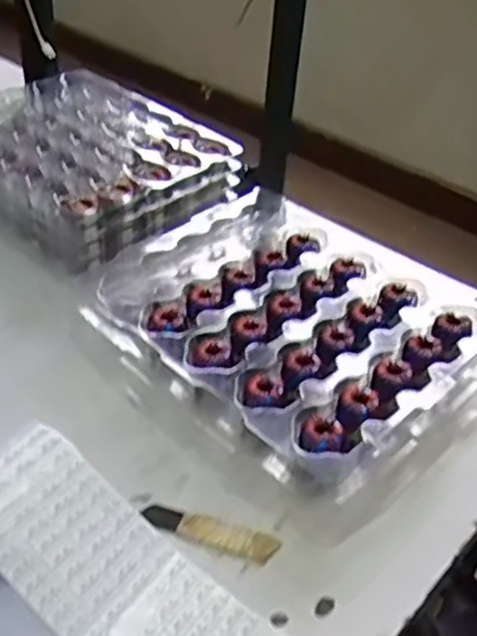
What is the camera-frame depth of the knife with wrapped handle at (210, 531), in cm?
45.7
